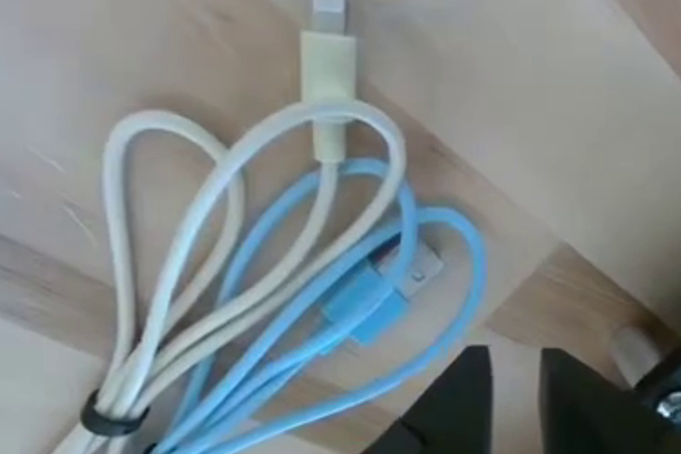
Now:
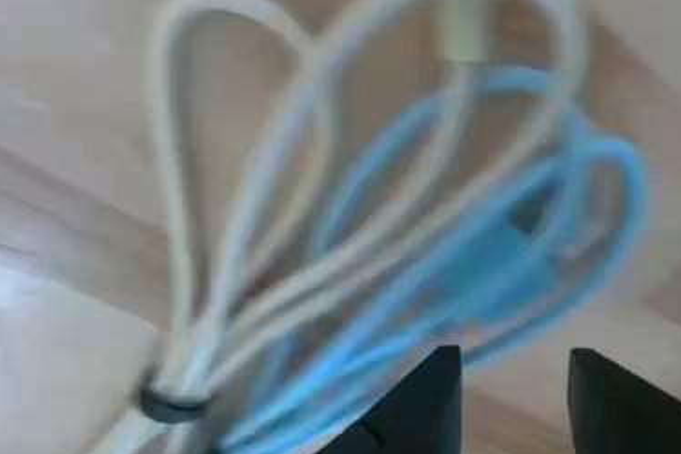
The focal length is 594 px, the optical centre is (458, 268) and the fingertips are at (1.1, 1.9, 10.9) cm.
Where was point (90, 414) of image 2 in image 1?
[30, 435]
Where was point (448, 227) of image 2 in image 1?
[331, 272]
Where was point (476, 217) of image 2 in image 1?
[344, 262]
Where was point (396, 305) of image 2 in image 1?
[284, 332]
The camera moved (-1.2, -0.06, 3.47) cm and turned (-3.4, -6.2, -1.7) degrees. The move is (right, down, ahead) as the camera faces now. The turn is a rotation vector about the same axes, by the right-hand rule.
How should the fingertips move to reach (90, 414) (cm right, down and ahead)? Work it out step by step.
Match in image 1: (30, 435)
Lens distortion: small
Corrected for the turn = (30, 435) rotated by (3.4, 6.2, 1.7) degrees = (122, 377)
Parallax in y = 377 - 414 = -37 px
Pixels from centre = 377 - 268 = 109 px
Depth = (focal length × move down - pixels from centre × move ahead) / parallax = (594 × (-0.06) - 109 × 3.47) / (-37) = (-35.64 - 378.23) / (-37) = -413.87 / (-37) = 11.2 cm
Right of the camera = (x - centre x) × depth / focal length = (90 - 458) × 11.2 / 594 = -6.9 cm
Down from the camera = (y - centre y) × depth / focal length = (414 - 268) × 11.2 / 594 = 2.8 cm
Offset = (right, down, depth) - fingertips = (-6.9, 2.8, 11.2) - (1.1, 1.9, 10.9) = (-8.0, 0.9, 0.3) cm
Between the fingers? no
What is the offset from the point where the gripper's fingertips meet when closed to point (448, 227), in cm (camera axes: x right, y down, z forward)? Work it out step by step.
Match in image 1: (331, 272)
Lens distortion: small
Corrected for the turn = (331, 272) rotated by (3.4, 6.2, 1.7) degrees = (397, 234)
Parallax in x = 397 - 448 = -51 px
Pixels from centre = 397 - 458 = -61 px
Depth = (focal length × move right - pixels from centre × move ahead) / parallax = (594 × (-1.2) - (-61) × 3.47) / (-51) = (-712.8 - (-211.67)) / (-51) = -501.13 / (-51) = 9.8 cm
Right of the camera = (x - centre x) × depth / focal length = (448 - 458) × 9.8 / 594 = -0.2 cm
Down from the camera = (y - centre y) × depth / focal length = (227 - 268) × 9.8 / 594 = -0.7 cm
Offset = (right, down, depth) - fingertips = (-0.2, -0.7, 9.8) - (1.1, 1.9, 10.9) = (-1.3, -2.6, -1.1) cm
Between the fingers? no
